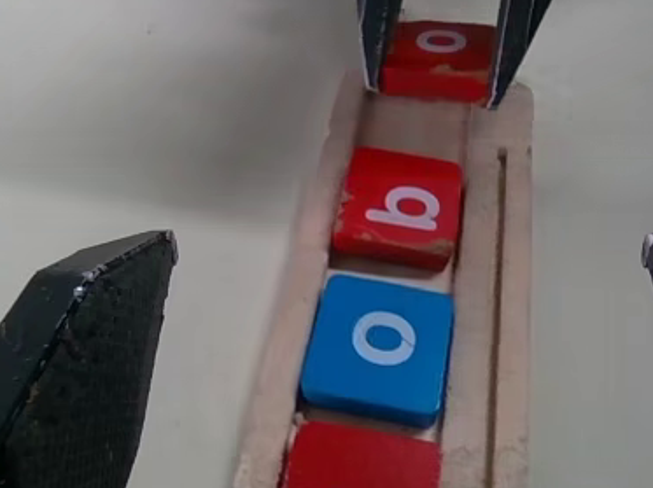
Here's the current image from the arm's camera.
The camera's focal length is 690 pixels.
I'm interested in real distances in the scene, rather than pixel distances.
As the crow flies, the point at [46, 303] to the point at [174, 257] is 4 cm.
Measured point to point, the point at [217, 62] and the point at [287, 212] are 7 cm apart.
The camera sees the point at [174, 257] at a depth of 11 cm.
